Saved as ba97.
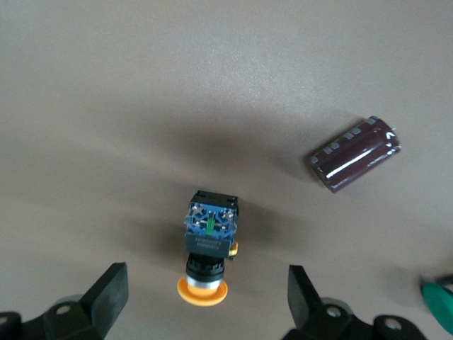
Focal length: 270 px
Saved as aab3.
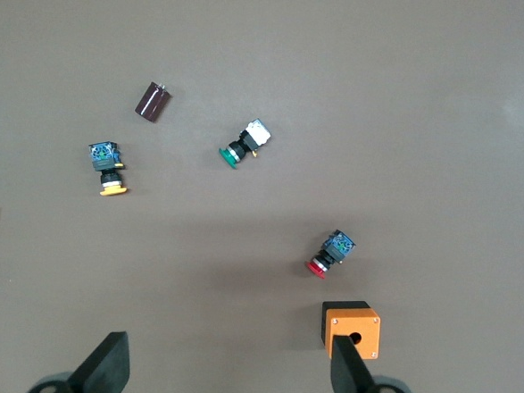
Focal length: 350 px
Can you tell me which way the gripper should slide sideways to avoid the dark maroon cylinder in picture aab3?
right
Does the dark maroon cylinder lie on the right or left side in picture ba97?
right
